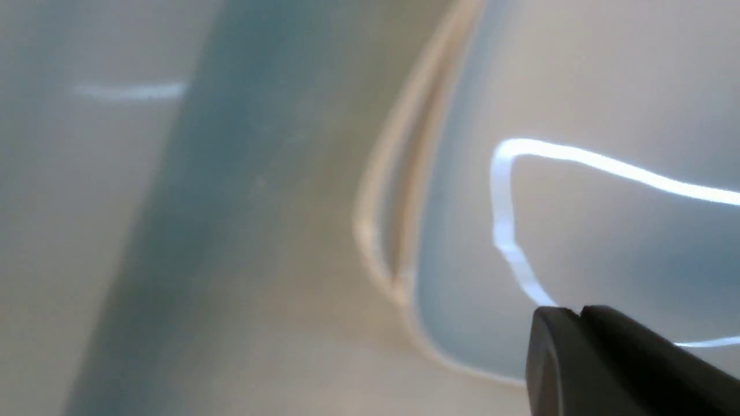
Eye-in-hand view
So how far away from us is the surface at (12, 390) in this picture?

21.0 centimeters.

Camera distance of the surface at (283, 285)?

22.7 centimeters.

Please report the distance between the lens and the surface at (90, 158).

20.7 centimeters.

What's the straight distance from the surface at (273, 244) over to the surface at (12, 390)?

11.9 centimeters.

